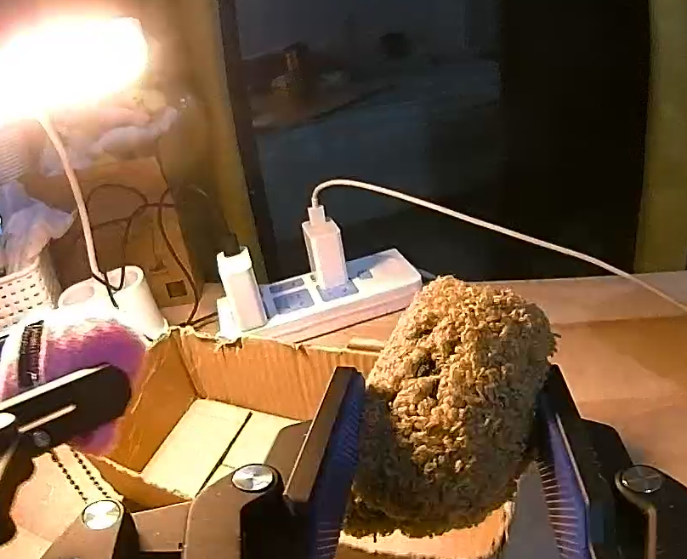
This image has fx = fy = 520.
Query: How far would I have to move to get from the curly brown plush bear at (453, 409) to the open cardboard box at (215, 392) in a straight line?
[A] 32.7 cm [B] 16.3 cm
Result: [A] 32.7 cm
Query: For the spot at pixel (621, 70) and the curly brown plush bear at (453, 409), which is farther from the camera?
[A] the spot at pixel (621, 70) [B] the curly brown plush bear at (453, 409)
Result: [A] the spot at pixel (621, 70)
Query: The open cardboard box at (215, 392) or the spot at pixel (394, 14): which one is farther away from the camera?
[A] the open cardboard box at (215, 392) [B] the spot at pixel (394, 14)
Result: [B] the spot at pixel (394, 14)
